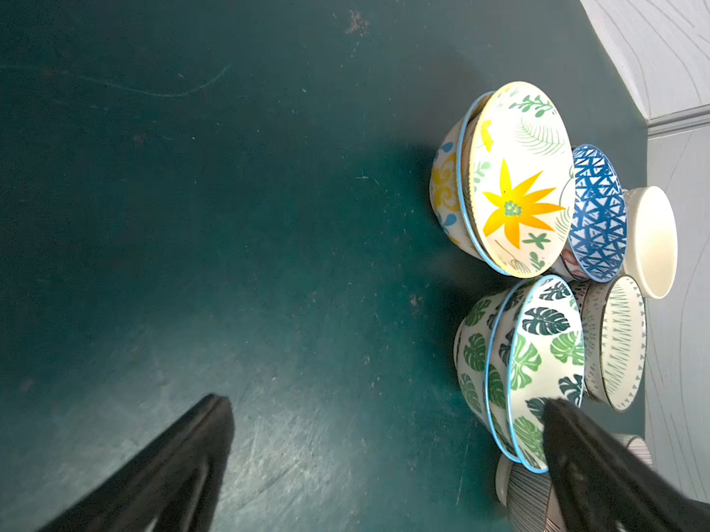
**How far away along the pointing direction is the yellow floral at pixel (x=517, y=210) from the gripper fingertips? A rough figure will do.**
~178 millimetres

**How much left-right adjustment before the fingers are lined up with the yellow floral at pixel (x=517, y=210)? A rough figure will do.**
102 millimetres to the right

